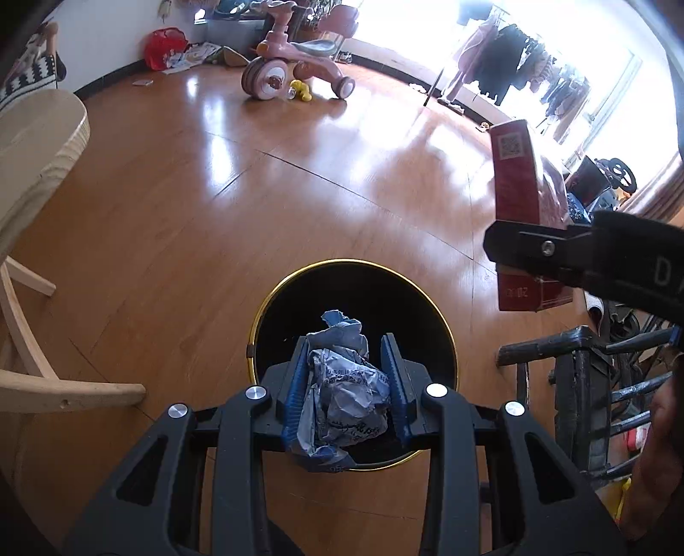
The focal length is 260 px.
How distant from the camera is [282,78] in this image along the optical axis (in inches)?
38.35

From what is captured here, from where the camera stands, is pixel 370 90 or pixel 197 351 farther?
pixel 370 90

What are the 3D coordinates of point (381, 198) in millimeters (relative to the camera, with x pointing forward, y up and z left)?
(861, 270, -128)

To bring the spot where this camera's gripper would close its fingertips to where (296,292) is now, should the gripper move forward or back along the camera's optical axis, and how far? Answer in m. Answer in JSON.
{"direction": "forward", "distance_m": 0.194}

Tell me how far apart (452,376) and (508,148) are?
28.3 cm

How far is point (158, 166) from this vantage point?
642mm

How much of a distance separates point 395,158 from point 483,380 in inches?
37.42

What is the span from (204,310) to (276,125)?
828 mm

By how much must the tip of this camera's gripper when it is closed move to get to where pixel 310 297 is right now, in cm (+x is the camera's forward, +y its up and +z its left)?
(22.7, 0.9, 4.4)

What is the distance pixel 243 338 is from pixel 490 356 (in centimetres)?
65.9

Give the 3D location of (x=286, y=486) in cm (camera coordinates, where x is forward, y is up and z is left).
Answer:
(36.4, -38.0, 10.4)

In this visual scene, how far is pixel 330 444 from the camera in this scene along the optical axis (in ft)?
0.294

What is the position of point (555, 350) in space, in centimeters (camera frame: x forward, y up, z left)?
(47.2, -17.5, -51.9)

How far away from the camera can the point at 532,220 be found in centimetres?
9.2

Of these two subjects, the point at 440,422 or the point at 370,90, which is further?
the point at 370,90

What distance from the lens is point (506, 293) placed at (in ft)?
0.360

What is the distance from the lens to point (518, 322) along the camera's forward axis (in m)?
0.778

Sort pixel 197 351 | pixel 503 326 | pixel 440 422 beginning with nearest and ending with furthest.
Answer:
pixel 440 422
pixel 197 351
pixel 503 326

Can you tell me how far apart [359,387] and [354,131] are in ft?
4.060

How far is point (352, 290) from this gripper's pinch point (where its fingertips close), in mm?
242

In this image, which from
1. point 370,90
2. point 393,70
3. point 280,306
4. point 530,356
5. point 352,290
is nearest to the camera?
point 280,306

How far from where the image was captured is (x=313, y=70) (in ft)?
3.875

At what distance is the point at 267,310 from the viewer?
0.903 feet

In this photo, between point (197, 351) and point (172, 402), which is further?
point (197, 351)

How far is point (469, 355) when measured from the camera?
64.1 cm

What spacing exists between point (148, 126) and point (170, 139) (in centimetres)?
20.5

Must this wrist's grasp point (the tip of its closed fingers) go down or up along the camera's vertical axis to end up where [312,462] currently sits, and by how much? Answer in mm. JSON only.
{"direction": "down", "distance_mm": 38}
